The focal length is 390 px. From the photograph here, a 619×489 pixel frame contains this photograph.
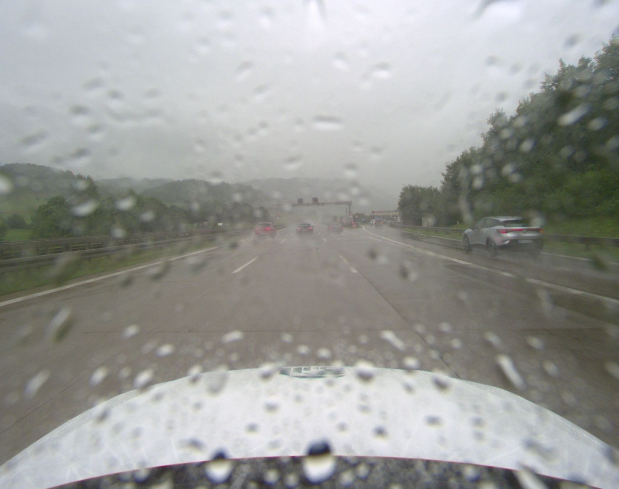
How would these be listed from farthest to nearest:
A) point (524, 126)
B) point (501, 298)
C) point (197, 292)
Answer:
point (524, 126)
point (197, 292)
point (501, 298)

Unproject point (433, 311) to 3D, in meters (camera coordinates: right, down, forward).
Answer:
(2.10, 1.10, 6.70)

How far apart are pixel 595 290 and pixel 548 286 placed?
2.87 ft

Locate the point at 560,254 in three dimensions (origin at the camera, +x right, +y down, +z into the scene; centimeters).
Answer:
(892, 32, 1399)

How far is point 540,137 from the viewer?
37.3m

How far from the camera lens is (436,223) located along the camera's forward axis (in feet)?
187

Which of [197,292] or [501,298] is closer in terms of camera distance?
[501,298]

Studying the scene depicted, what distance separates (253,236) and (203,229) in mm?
5278

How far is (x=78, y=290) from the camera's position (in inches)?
411

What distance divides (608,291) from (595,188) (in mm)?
18169

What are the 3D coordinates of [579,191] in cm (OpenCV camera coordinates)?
(1598, -314, 2302)

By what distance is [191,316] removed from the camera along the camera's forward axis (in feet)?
22.4

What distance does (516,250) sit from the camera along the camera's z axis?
1405 centimetres

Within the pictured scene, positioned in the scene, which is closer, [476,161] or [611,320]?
[611,320]

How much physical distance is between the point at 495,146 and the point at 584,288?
36922 mm

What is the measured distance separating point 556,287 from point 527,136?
33.7m

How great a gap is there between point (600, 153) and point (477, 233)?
102 ft

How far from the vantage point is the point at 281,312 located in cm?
693

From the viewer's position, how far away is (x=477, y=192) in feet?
147

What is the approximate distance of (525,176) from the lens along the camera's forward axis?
36.2m

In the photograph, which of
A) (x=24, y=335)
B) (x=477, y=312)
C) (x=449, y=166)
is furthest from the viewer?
(x=449, y=166)

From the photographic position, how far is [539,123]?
1495 inches
